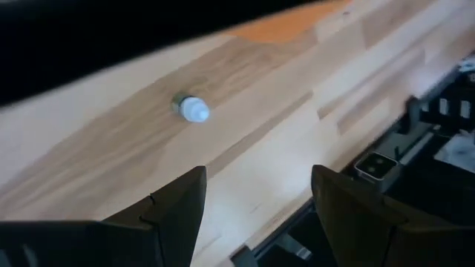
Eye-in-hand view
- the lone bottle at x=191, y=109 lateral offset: left: 44 mm
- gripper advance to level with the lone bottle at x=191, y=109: 71 mm
